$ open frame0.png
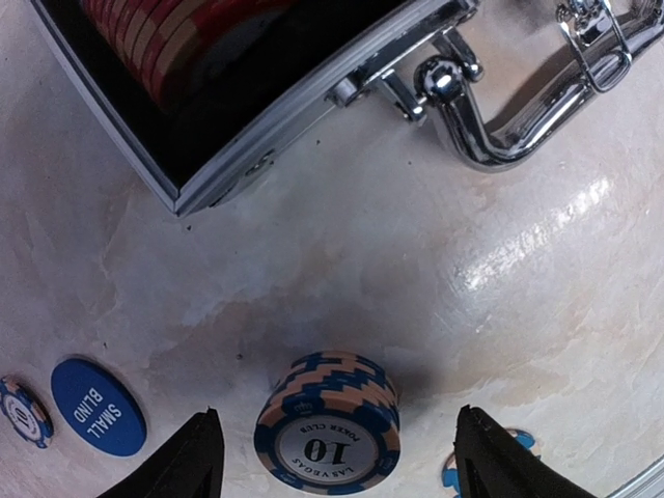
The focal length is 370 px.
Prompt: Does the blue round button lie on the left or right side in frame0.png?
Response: Left.

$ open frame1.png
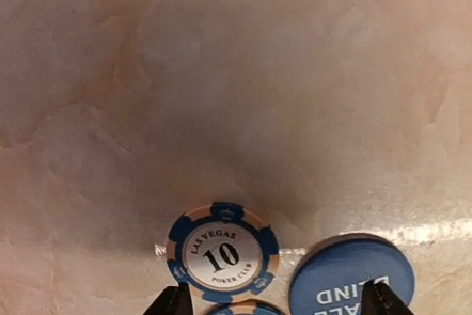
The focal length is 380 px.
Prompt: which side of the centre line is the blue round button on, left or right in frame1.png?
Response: Right.

